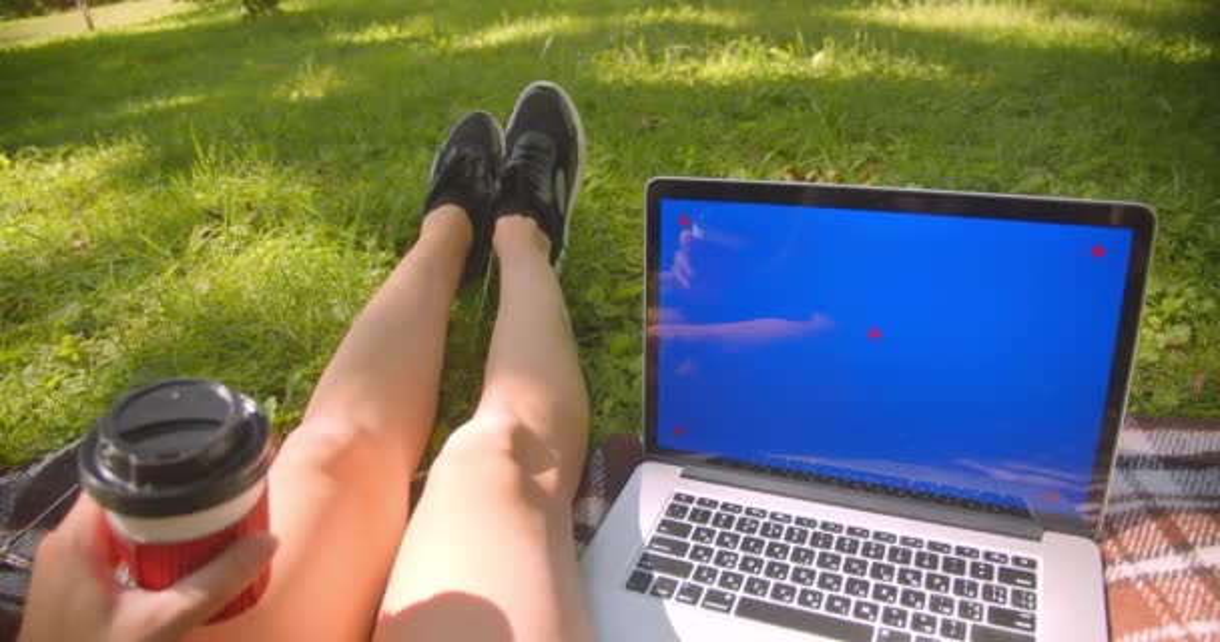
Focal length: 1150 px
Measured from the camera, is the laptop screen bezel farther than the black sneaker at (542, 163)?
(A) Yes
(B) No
(B)
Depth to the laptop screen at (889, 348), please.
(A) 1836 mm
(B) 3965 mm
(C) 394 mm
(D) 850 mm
(D)
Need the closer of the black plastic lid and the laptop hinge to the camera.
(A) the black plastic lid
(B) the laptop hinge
(A)
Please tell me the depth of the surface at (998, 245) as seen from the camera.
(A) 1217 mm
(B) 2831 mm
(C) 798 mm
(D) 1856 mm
(C)
